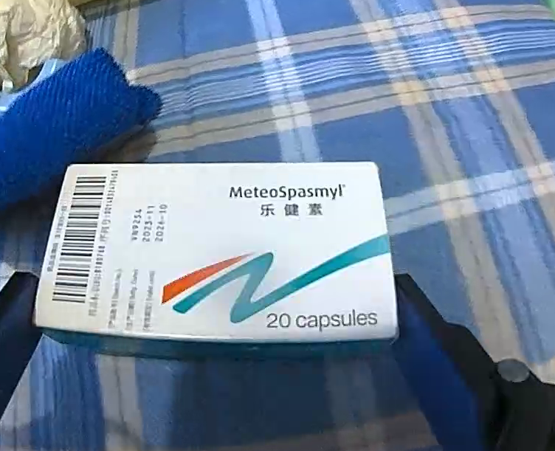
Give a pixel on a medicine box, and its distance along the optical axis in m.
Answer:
(221, 252), 0.110 m

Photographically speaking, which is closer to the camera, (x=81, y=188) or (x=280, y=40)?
(x=81, y=188)

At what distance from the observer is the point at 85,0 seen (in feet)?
0.642

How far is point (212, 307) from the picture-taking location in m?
0.104

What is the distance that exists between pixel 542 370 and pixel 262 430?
0.086 m

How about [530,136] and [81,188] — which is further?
[530,136]

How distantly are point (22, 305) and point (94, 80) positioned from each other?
8.0cm

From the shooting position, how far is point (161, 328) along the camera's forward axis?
0.330 feet

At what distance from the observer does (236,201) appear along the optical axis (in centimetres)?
11.7

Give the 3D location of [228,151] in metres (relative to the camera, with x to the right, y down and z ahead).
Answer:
(-0.018, -0.026, 0.160)

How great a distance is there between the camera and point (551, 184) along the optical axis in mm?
145

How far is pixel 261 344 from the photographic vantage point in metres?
0.103

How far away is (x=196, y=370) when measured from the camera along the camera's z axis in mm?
128

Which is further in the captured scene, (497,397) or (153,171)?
(153,171)

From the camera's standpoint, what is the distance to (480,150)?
0.153m

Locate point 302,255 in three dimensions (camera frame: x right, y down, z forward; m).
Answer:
(0.006, 0.007, 0.110)

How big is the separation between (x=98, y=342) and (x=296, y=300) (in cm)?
5.2

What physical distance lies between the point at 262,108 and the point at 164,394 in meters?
0.108
